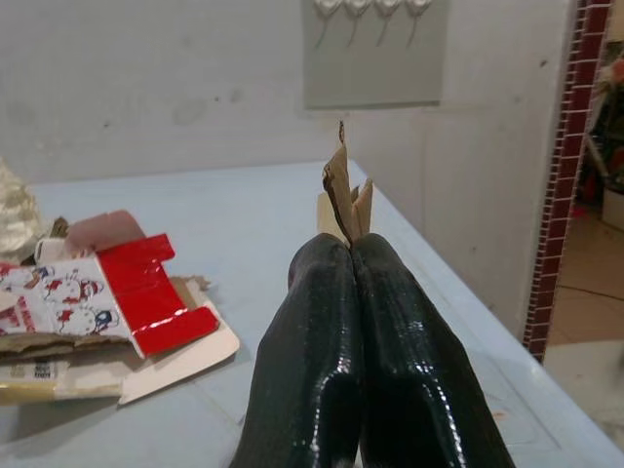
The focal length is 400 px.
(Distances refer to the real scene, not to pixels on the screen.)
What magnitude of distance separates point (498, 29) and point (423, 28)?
0.539ft

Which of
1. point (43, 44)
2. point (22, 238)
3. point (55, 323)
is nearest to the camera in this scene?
point (55, 323)

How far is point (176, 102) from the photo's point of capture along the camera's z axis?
0.852m

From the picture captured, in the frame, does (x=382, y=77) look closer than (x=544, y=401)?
No

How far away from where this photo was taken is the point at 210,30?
0.823 m

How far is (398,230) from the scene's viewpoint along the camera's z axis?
46.6cm

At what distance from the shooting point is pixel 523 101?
0.873 metres

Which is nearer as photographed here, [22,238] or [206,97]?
[22,238]

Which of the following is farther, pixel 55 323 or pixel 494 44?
pixel 494 44

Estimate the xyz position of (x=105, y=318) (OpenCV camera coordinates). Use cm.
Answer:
(-13.9, 6.0, 26.5)

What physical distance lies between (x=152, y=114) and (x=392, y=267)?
2.946 ft

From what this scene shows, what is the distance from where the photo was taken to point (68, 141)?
86.0cm

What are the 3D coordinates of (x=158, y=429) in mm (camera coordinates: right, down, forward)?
(-81, 106, 206)

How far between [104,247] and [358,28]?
0.710 meters

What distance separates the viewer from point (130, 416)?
0.706ft

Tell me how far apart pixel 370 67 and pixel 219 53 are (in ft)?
1.056

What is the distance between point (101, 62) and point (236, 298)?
0.757 metres

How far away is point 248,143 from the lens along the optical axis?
88.0 centimetres

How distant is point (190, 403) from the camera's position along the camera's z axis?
0.731 ft

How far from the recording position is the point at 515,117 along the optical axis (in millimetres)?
881

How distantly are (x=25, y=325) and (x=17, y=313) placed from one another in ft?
0.039

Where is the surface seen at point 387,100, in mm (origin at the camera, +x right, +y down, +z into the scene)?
(166, -283, 859)

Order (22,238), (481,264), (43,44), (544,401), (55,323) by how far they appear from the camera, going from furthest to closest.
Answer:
1. (481,264)
2. (43,44)
3. (22,238)
4. (55,323)
5. (544,401)
